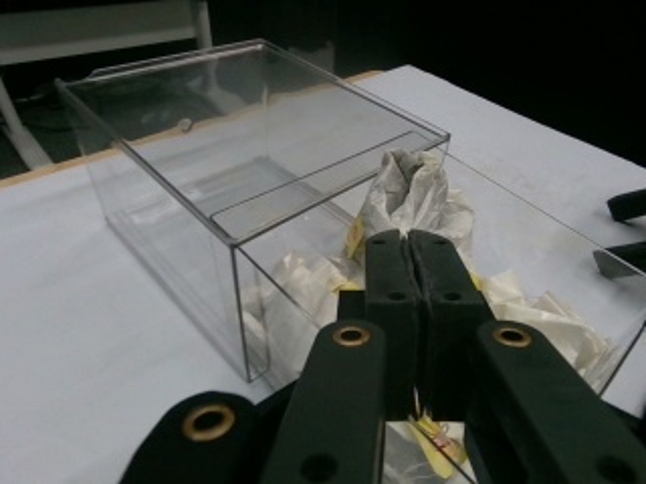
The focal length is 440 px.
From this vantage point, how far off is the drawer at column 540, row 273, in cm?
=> 24.7 cm or so.
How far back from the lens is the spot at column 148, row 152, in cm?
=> I'd say 34.4 cm.
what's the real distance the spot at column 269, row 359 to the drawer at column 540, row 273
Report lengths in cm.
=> Roughly 16.2 cm in a straight line.
